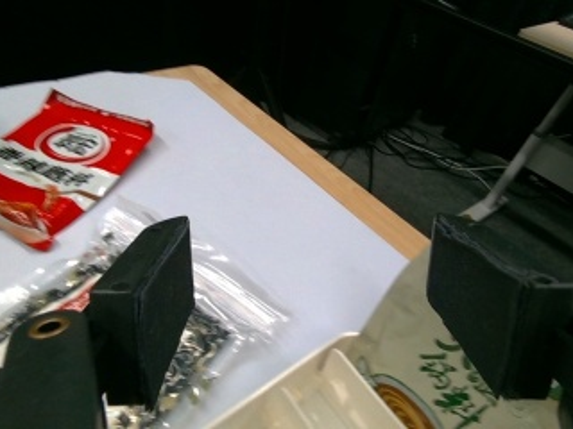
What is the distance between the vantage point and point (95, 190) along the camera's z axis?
0.407m

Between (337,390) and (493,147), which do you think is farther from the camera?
(493,147)

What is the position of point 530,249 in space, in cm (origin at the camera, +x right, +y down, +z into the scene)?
(98.6, 14.1, 158.2)

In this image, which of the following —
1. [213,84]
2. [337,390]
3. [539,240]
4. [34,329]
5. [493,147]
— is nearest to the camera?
[34,329]

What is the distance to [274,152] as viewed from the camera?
53.6cm

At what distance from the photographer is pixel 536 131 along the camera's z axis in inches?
56.35

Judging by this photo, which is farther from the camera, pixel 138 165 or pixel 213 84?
pixel 213 84

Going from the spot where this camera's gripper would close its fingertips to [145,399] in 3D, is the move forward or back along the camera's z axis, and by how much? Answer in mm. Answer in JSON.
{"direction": "back", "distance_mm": 43}

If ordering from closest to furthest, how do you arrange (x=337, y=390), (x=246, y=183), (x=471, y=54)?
(x=337, y=390), (x=246, y=183), (x=471, y=54)

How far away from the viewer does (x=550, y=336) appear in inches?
2.70

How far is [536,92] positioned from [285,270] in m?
1.863

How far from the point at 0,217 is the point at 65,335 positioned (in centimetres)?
36.8

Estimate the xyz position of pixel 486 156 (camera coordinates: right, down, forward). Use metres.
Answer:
(1.041, -0.304, 2.045)

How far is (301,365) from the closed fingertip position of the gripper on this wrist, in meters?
0.181

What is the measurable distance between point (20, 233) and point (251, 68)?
1388 millimetres

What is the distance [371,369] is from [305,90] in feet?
5.526

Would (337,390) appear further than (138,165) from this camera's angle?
No

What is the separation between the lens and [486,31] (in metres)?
0.950

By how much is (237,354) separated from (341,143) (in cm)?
163.2

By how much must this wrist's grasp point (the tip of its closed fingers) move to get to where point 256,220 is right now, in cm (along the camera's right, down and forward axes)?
(-4.0, 0.0, 32.1)

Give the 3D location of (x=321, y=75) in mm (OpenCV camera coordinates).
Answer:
(152, -609, 1710)

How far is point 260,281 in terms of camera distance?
0.374 meters

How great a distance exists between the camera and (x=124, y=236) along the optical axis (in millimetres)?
360

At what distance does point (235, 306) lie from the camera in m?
0.333

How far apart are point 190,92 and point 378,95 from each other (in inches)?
48.09

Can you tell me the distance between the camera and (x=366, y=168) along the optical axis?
1788 mm

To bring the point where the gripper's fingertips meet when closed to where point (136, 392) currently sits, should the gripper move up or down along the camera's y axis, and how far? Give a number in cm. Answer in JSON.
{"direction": "down", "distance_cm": 2.5}
